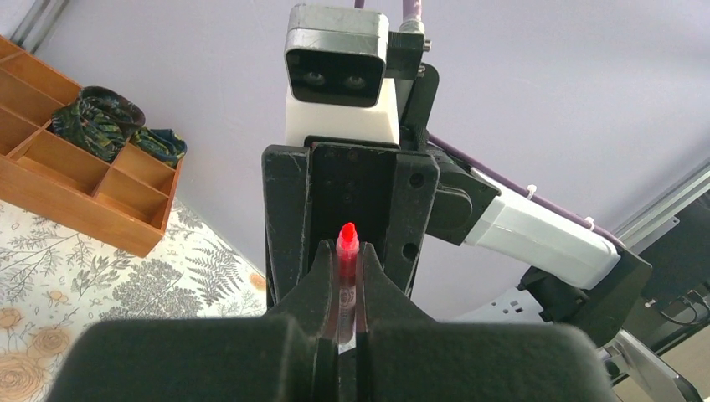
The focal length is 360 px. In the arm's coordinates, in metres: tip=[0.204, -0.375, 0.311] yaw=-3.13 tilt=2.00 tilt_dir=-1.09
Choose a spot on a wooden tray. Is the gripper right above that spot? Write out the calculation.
Wooden tray: pixel (84, 203)
Where the gripper would land: below the image
Gap right in the image ≈ -0.191 m
Gap up in the image ≈ 0.263 m
Image right, in the arm's axes = (cos(yaw), sin(yaw)) = (cos(-3.13), sin(-3.13)) = (-1.000, -0.012)
Image up, in the arm's axes = (-sin(yaw), cos(yaw)) = (0.012, -1.000)
Move = gap right × image right + gap up × image up = -0.191 × (-1.000, -0.012) + 0.263 × (0.012, -1.000) = (0.194, -0.261) m
Goal = tip + move = (0.204, -0.375) + (0.194, -0.261) = (0.398, -0.636) m
Length of the move = √(0.194² + (-0.261)²) = 0.325 m
Lined up (within 0.02 m)? 0.325 ≥ 0.02, so no
